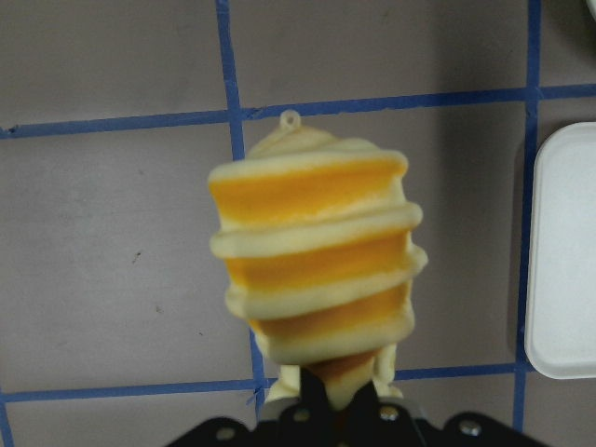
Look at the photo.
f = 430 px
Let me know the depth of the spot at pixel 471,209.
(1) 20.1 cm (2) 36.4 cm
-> (2) 36.4 cm
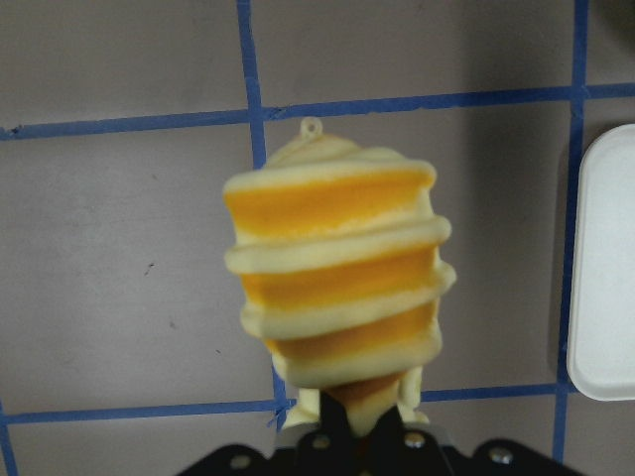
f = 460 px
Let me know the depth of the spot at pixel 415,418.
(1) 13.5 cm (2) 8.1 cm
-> (1) 13.5 cm
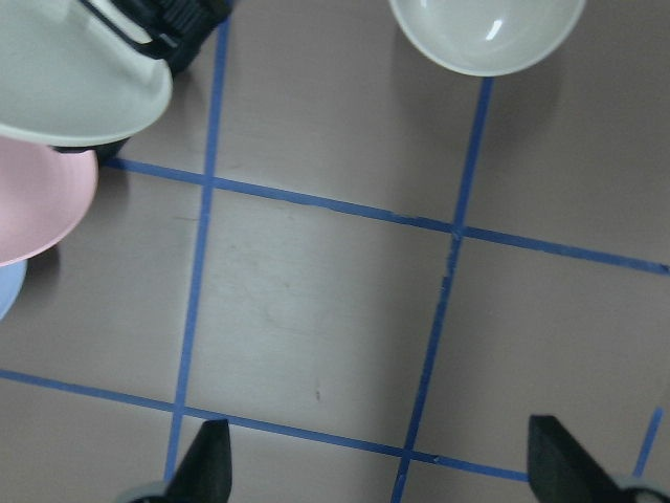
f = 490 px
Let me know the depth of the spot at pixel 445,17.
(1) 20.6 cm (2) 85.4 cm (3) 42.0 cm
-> (3) 42.0 cm
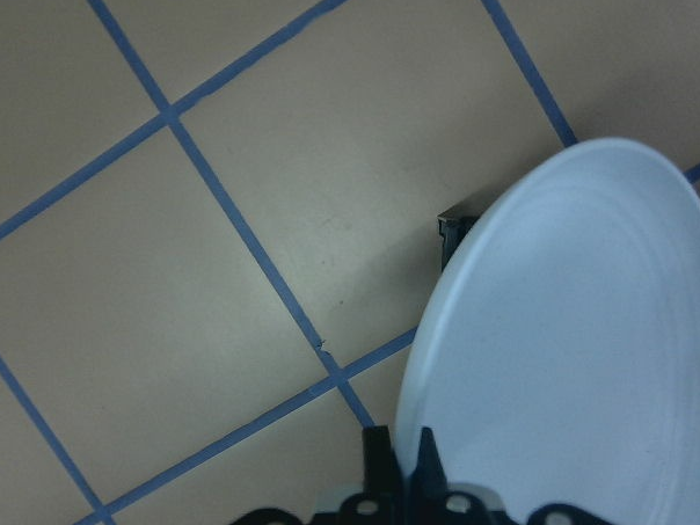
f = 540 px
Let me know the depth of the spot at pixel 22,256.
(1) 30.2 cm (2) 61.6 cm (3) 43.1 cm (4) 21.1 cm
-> (3) 43.1 cm
